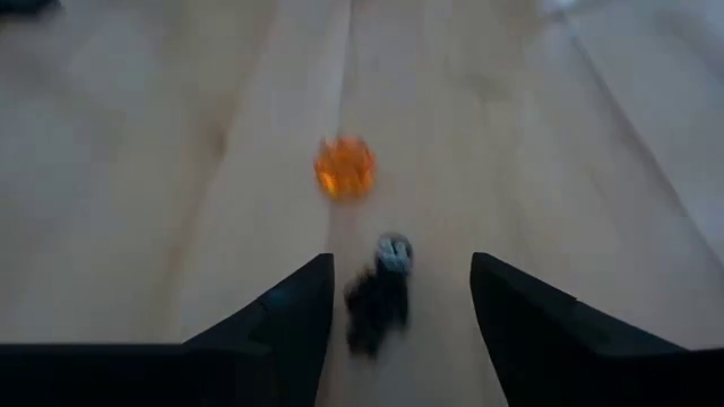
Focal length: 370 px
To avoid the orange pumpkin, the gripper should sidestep right.
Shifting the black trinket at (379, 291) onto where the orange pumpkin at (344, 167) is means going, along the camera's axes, 0.012 m to the left, 0.041 m up and 0.029 m forward.
